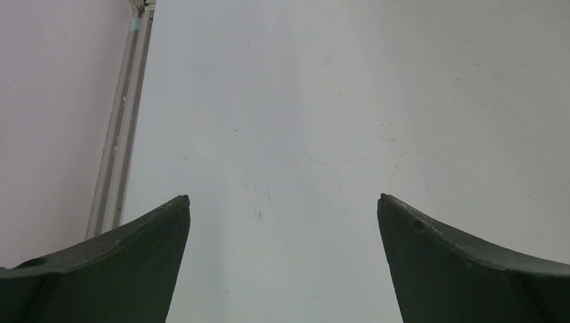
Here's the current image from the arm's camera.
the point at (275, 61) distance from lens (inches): 19.5
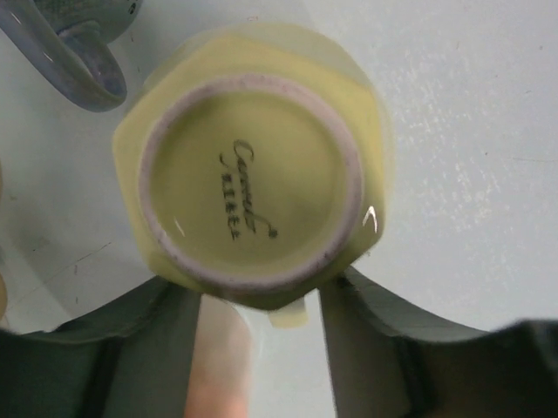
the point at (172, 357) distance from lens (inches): 3.6
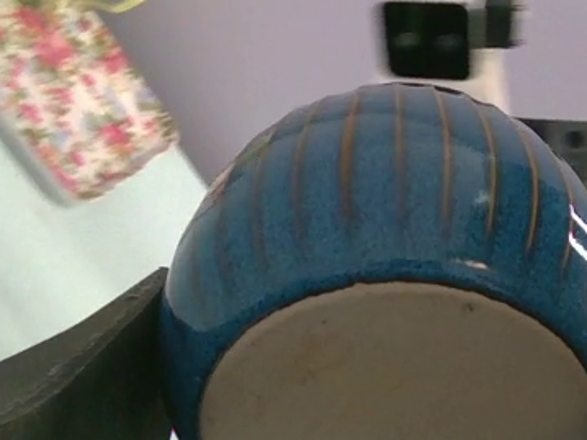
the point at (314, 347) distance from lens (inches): 4.0
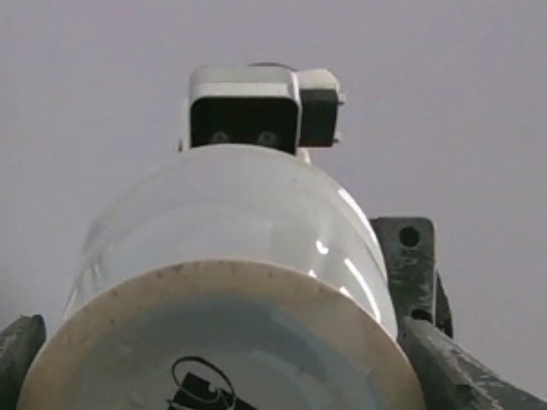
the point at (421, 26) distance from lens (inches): 30.9
